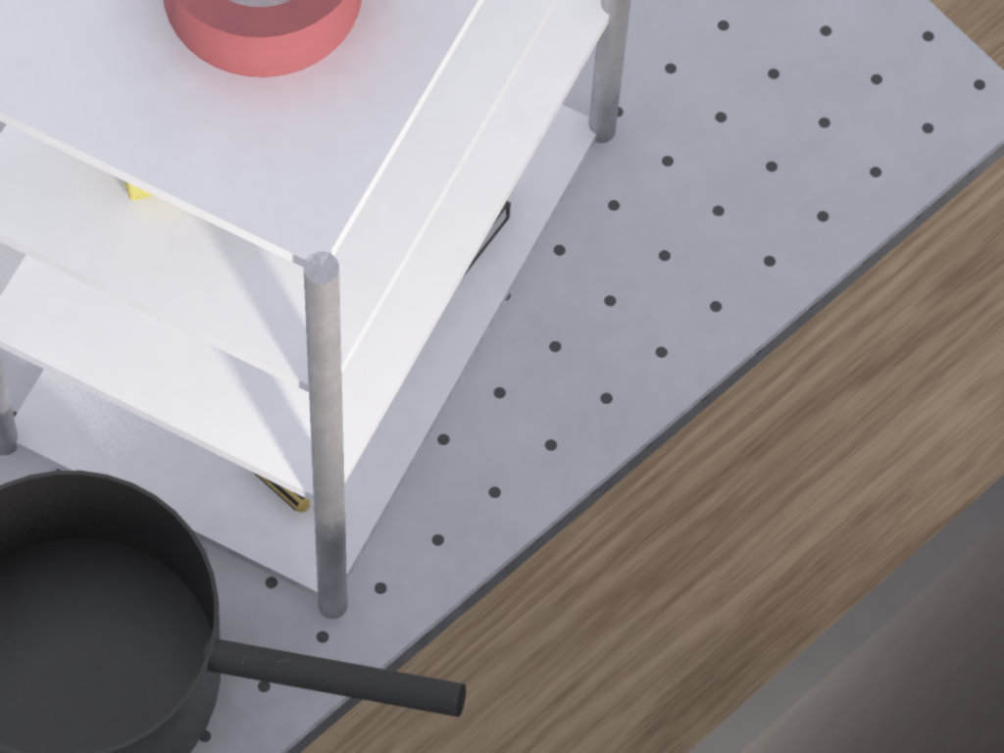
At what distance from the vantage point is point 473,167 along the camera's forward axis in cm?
267.0

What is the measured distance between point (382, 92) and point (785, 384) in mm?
1476

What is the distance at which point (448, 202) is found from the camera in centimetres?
266.0

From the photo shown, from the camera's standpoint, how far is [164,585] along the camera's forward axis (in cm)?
275.0

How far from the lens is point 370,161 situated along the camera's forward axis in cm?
226.9

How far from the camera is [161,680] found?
2.72 m

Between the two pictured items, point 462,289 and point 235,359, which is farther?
point 462,289

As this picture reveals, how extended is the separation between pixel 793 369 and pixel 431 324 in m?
1.14

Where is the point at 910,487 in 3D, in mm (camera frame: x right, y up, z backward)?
(372, -101, -3678)

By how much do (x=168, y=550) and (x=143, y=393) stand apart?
0.531ft

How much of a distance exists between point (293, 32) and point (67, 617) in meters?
0.63

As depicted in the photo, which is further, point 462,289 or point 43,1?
point 462,289

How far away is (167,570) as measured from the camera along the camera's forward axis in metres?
2.75

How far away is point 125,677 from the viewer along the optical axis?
2.72 m

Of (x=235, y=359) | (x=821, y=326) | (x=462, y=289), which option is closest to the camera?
(x=235, y=359)

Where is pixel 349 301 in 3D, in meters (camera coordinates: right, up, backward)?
(-0.092, 0.045, -2.432)

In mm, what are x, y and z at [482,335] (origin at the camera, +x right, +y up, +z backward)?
(-13, 28, -2823)

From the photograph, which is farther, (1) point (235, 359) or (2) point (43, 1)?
(1) point (235, 359)

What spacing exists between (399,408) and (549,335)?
12.2 centimetres

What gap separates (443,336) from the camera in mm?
2819

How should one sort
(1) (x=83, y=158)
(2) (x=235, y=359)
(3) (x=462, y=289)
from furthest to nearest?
(3) (x=462, y=289) → (2) (x=235, y=359) → (1) (x=83, y=158)

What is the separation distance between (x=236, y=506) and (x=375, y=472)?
0.10m

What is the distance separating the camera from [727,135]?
2.90 meters
